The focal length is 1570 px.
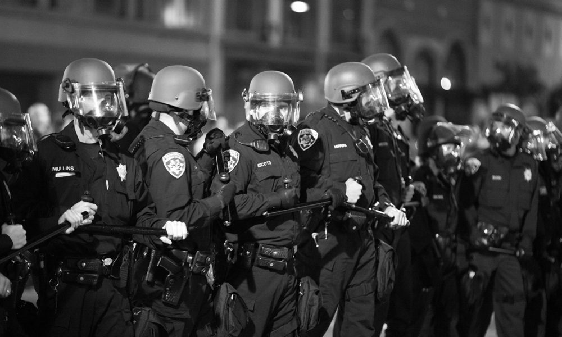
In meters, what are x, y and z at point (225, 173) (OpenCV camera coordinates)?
(-0.32, 0.03, 9.12)

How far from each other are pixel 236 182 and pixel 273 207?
30 centimetres

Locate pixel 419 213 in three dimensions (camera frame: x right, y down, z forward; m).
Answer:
(1.20, 0.39, 13.61)

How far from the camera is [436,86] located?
210 feet

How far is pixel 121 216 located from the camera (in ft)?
29.0

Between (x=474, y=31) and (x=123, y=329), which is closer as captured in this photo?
(x=123, y=329)

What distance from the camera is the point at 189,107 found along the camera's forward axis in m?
9.31

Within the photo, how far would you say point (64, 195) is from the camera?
28.2ft

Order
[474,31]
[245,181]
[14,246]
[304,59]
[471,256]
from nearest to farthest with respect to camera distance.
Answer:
[14,246], [245,181], [471,256], [304,59], [474,31]

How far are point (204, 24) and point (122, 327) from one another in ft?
123

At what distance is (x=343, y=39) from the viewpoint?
187ft

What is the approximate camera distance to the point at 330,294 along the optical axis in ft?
35.4

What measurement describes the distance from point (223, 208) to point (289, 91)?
1.44 m

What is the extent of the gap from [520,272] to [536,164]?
1.06m

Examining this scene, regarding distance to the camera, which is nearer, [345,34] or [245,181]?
[245,181]

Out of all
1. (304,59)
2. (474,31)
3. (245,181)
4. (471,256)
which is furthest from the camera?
(474,31)

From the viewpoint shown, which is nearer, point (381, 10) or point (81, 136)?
point (81, 136)

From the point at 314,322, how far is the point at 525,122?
4.75m

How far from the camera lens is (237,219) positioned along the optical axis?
9445mm

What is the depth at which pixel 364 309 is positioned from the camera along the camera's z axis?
36.1 feet

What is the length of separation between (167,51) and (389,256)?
32797mm

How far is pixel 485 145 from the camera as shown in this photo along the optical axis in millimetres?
21750

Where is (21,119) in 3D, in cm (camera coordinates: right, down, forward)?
(-141, -26, 854)
